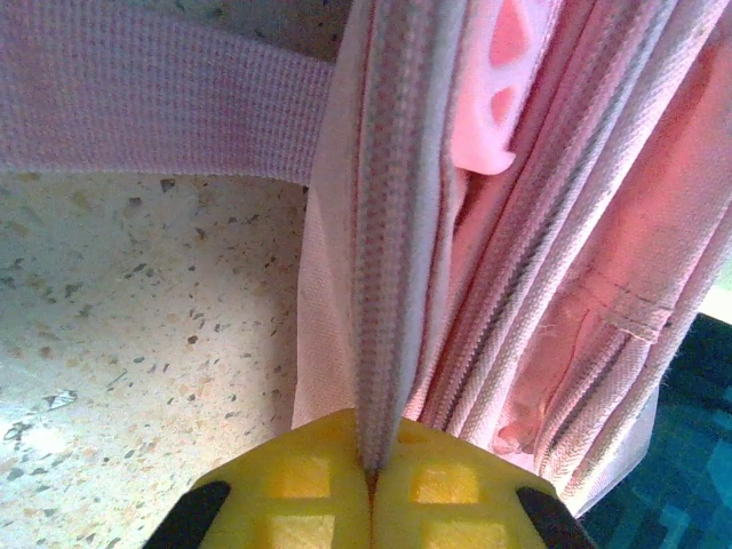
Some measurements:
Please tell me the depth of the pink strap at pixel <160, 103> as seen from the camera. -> Maybe 7.7 centimetres.
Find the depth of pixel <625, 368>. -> Estimated at 11.3 centimetres.
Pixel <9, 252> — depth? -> Looks like 6.9 centimetres.
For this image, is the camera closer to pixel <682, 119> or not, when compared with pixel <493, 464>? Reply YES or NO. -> NO
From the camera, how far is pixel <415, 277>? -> It's roughly 6.8 centimetres from the lens.
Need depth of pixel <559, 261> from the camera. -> Somewhere near 10.1 centimetres.
